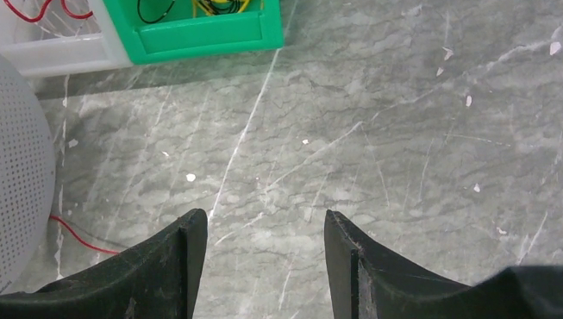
### depth from camera for pixel (233, 32)
A. 6.0 centimeters B. 59.5 centimeters C. 27.7 centimeters D. 12.9 centimeters
C

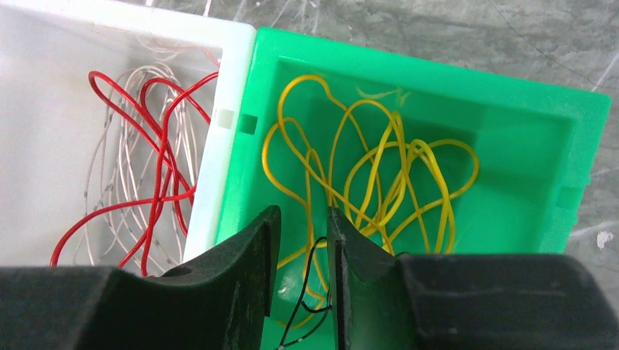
### depth from camera for pixel (258, 89)
A. 11.5 centimeters B. 8.2 centimeters C. 4.2 centimeters D. 5.9 centimeters
A

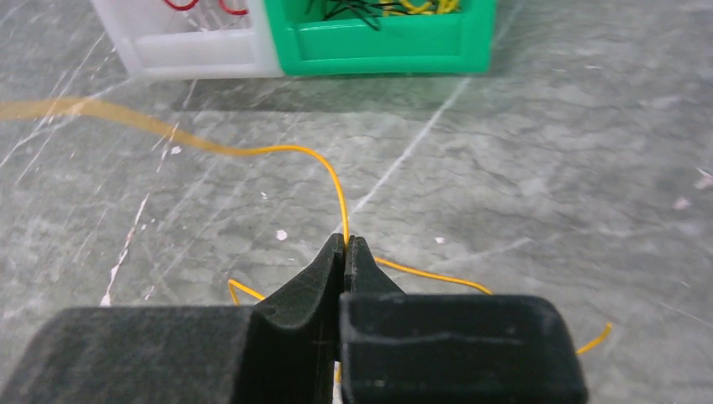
### depth from camera for pixel (208, 116)
A. 26.9 centimeters B. 39.8 centimeters
A

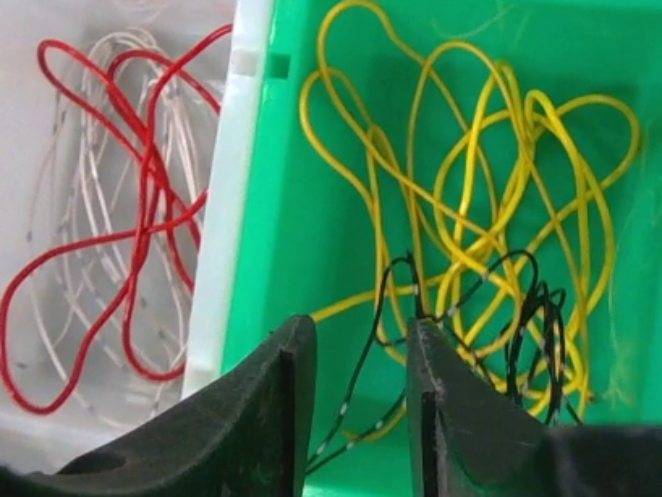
### depth from camera for pixel (55, 232)
A. 28.1 centimeters B. 51.6 centimeters C. 94.6 centimeters D. 15.3 centimeters
A

